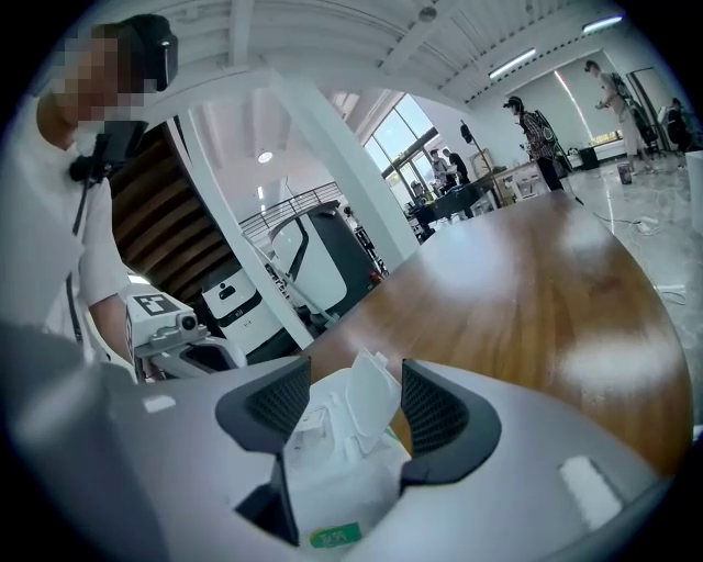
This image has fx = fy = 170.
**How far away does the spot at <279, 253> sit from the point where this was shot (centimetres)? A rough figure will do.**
131

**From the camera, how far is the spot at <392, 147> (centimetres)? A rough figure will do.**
548

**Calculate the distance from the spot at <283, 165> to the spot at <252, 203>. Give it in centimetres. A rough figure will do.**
209

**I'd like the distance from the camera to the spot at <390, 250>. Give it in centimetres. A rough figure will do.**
114

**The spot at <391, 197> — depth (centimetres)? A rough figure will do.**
107

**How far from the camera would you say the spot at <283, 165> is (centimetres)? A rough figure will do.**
586

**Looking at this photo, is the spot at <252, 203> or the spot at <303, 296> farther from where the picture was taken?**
spot at <252, 203>

